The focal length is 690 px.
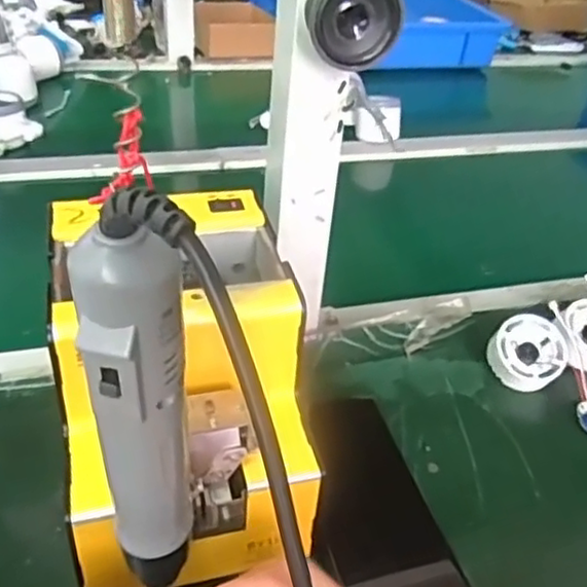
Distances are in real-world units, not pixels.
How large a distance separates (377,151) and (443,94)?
375 mm

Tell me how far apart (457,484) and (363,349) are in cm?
13.5

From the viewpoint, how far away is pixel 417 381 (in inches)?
20.82

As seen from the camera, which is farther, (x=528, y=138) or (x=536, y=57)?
(x=536, y=57)

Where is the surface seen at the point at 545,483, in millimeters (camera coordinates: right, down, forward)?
(167, 126, 458)

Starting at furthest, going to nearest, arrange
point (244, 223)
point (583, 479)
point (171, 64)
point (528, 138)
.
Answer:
point (171, 64), point (528, 138), point (583, 479), point (244, 223)

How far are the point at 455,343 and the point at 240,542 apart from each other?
0.867ft

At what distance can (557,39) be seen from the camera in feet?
4.473

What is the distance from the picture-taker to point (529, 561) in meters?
0.408

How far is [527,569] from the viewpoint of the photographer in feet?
1.326

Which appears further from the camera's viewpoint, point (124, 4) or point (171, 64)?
point (171, 64)

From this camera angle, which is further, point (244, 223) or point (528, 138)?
point (528, 138)

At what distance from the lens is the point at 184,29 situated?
1066 millimetres

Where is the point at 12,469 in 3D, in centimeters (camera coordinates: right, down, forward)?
(-17.2, 10.8, 43.4)

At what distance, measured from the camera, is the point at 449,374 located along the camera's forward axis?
539 mm

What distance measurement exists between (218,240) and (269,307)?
0.084 metres

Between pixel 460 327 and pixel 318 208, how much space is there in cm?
16.7

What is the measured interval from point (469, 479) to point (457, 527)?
4.4cm

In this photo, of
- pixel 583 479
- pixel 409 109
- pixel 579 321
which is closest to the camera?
pixel 583 479

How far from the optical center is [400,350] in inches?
21.69

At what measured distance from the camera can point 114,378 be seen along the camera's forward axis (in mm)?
217

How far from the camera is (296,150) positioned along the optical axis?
0.455 m

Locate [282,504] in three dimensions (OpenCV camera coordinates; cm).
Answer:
(-0.3, 5.7, 18.8)
